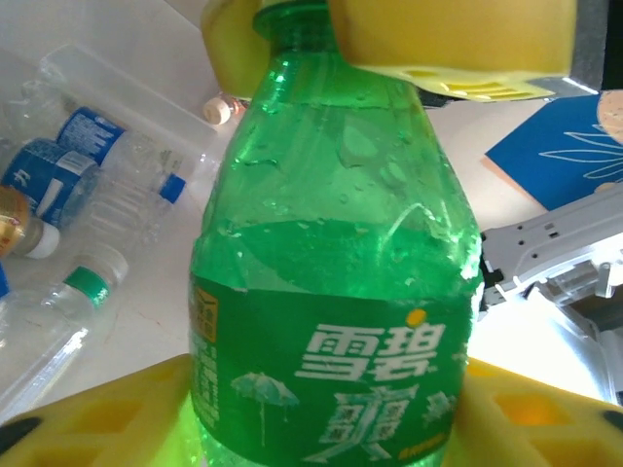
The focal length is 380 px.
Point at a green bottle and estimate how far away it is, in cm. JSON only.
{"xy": [336, 287], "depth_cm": 5.3}
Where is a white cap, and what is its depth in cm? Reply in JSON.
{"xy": [51, 237], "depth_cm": 30.3}
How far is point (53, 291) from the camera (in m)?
0.27
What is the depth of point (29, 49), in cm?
42.0
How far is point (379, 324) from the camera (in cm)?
5.3
